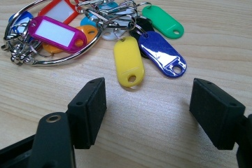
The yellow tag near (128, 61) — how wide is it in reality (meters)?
Roughly 0.022 meters.
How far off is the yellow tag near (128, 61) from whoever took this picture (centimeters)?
Roughly 11.8 centimeters.
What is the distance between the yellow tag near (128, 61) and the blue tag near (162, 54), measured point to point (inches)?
Roughly 1.1 inches.
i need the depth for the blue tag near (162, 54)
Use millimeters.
Roughly 123 millimeters.
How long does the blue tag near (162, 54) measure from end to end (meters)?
Roughly 0.047 meters.
